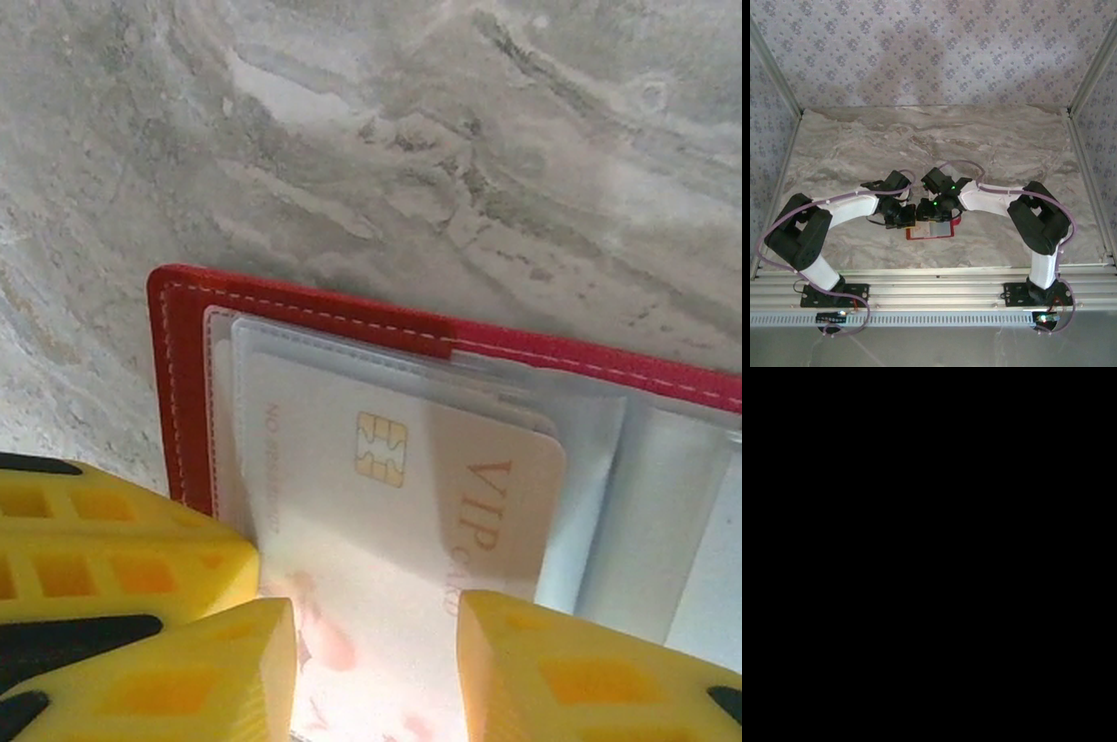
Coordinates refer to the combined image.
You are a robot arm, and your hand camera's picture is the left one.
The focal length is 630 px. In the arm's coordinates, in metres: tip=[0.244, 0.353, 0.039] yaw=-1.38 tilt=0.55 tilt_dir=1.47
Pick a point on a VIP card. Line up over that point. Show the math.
VIP card: at (400, 484)
Where the gripper would land: (417, 577)
Error right in the picture ≈ -0.003 m
Error up in the picture ≈ 0.018 m
Picture right, in the arm's axes = (cos(yaw), sin(yaw)) = (cos(-1.38), sin(-1.38)) = (0.190, -0.982)
Picture up, in the arm's axes = (-sin(yaw), cos(yaw)) = (0.982, 0.190)
Move = error right × picture right + error up × picture up = -0.003 × (0.190, -0.982) + 0.018 × (0.982, 0.190) = (0.017, 0.006) m
Target = tip + move = (0.244, 0.353) + (0.017, 0.006) = (0.261, 0.359) m
Length of the move = √(0.017² + 0.006²) = 0.018 m
Lined up before moving (within 0.02 m)? 0.018 < 0.02, so yes
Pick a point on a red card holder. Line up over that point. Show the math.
Red card holder: at (184, 388)
Where the gripper would land: (417, 577)
Error right in the picture ≈ -0.051 m
Error up in the picture ≈ 0.026 m
Picture right, in the arm's axes = (cos(yaw), sin(yaw)) = (cos(-1.38), sin(-1.38)) = (0.190, -0.982)
Picture up, in the arm's axes = (-sin(yaw), cos(yaw)) = (0.982, 0.190)
Move = error right × picture right + error up × picture up = -0.051 × (0.190, -0.982) + 0.026 × (0.982, 0.190) = (0.016, 0.055) m
Target = tip + move = (0.244, 0.353) + (0.016, 0.055) = (0.260, 0.408) m
Length of the move = √(0.016² + 0.055²) = 0.057 m
Lined up before moving (within 0.02 m)? 0.057 ≥ 0.02, so no
